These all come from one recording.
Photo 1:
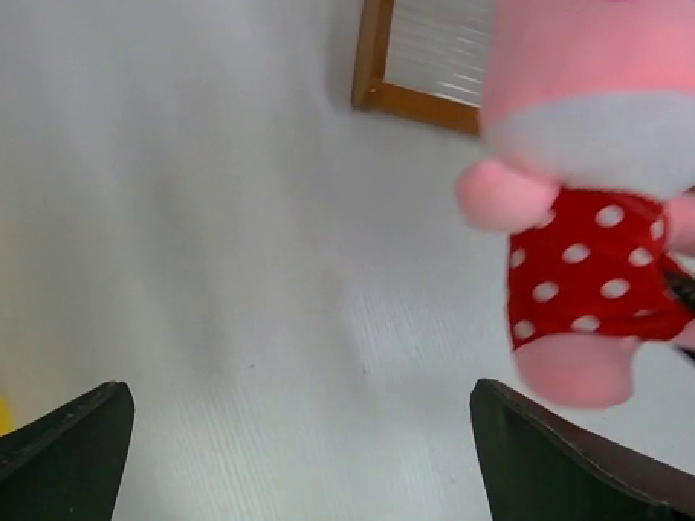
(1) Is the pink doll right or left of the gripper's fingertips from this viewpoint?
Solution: right
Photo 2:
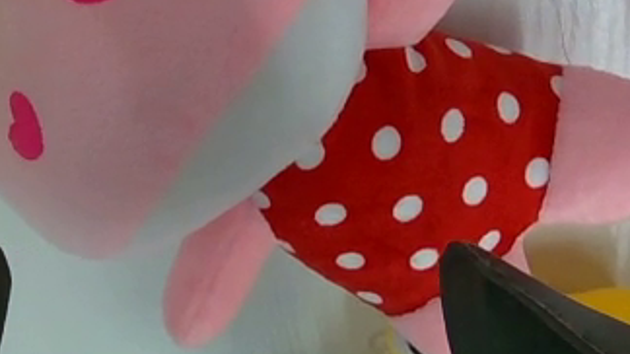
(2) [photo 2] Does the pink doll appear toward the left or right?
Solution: left
